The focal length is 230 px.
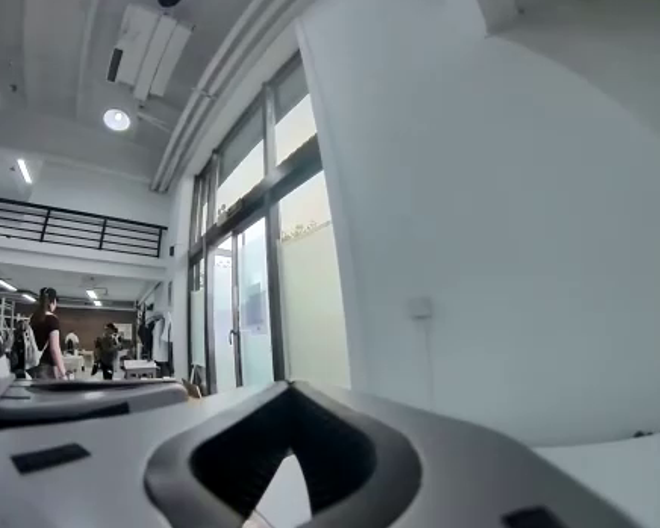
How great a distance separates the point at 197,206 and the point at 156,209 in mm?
1531

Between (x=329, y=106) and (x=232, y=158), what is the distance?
2.571 metres

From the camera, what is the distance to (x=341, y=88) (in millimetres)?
1341

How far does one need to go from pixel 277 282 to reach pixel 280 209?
73.3 cm

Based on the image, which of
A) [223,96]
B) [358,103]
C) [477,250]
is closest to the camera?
[477,250]

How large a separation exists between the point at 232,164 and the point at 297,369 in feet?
10.471

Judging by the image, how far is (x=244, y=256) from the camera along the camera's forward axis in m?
2.480

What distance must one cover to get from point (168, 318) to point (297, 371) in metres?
2.769

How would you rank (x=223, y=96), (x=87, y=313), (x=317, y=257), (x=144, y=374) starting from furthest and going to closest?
(x=87, y=313), (x=223, y=96), (x=144, y=374), (x=317, y=257)

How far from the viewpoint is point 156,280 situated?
13.442 feet

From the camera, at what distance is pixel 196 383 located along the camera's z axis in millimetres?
3137

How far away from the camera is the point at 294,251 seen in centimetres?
196.3

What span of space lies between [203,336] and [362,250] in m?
3.116

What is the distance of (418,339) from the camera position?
0.885m

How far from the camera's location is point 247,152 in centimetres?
293.3

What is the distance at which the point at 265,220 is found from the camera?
7.137ft

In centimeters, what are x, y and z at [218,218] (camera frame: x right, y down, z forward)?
(-149.5, -62.8, 282.7)

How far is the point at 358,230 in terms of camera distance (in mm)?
1146

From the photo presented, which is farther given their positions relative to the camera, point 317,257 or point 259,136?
point 259,136

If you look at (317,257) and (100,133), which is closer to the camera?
(317,257)

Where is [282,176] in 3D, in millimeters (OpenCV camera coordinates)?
(-424, -815, 1996)

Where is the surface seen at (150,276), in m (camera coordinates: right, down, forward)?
(-3.792, 0.259, 3.955)

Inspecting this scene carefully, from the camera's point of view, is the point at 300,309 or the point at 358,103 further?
the point at 300,309
